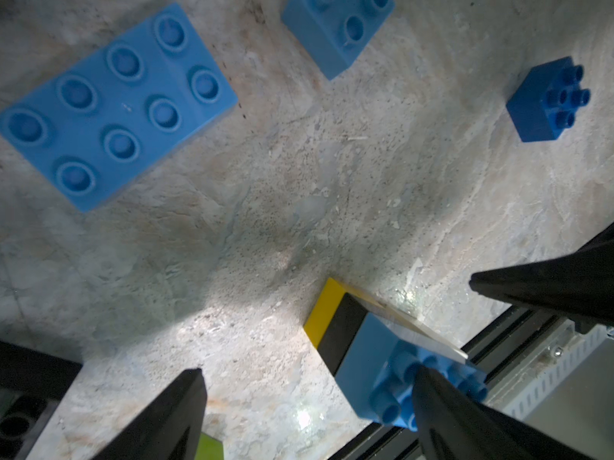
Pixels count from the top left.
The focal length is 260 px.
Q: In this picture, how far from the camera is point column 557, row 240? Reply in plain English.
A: Somewhere near 22 cm.
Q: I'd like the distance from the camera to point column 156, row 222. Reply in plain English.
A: That's 11 cm.
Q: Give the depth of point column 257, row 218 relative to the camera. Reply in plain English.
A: The depth is 12 cm.
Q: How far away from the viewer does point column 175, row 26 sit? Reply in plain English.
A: About 8 cm.
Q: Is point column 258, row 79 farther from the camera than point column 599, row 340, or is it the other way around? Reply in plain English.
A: I think point column 599, row 340.
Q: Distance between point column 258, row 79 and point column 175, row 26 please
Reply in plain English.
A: That's roughly 4 cm.
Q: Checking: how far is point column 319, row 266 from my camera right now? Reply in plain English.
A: Maybe 14 cm.
